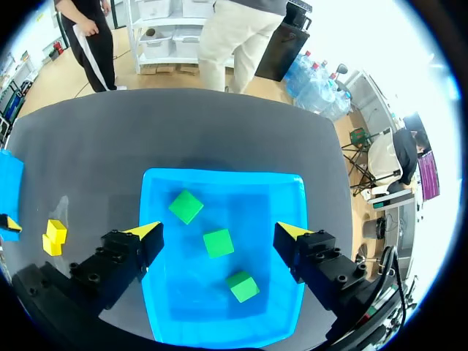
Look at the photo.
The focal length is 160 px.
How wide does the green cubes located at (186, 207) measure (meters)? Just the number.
0.030
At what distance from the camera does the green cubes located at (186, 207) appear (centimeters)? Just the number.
16.9
